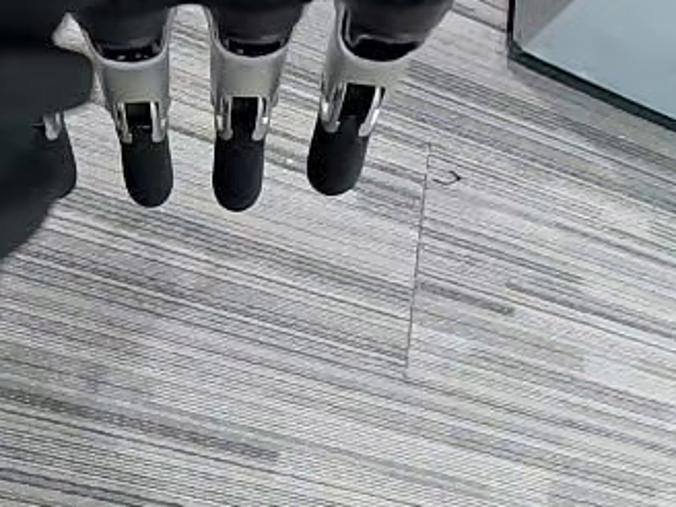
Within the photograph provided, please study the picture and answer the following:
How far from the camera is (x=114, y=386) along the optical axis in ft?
1.893

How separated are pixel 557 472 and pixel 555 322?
0.180 meters

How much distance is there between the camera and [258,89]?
0.600 ft

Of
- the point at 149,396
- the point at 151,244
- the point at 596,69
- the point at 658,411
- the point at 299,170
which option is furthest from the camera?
the point at 596,69

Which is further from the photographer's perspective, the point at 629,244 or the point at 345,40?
the point at 629,244

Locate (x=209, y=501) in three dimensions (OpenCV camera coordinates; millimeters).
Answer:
(-117, 232, 576)

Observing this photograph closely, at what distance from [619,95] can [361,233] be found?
451mm

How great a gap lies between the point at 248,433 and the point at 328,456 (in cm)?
8.8

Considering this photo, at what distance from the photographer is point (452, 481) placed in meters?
0.705

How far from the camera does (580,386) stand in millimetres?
832

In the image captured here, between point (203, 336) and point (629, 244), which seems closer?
point (203, 336)

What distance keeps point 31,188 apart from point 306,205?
2.283ft

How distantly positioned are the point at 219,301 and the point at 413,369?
22.9 cm

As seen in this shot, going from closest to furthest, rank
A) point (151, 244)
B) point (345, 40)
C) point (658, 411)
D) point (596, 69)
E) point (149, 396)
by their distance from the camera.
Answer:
point (345, 40) → point (149, 396) → point (151, 244) → point (658, 411) → point (596, 69)

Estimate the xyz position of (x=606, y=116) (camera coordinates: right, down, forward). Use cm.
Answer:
(35.2, -17.7, 102.6)

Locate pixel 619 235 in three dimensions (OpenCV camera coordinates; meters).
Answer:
(0.352, -0.015, 0.954)

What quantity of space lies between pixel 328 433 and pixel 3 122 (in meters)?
0.637

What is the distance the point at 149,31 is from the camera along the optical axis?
0.146 metres

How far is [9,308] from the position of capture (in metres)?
0.561

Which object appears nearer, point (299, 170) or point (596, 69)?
point (299, 170)

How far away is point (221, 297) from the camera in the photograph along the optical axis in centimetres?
66.4

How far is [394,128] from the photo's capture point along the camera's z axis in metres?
0.854

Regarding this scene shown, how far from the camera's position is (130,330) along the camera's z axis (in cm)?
60.5
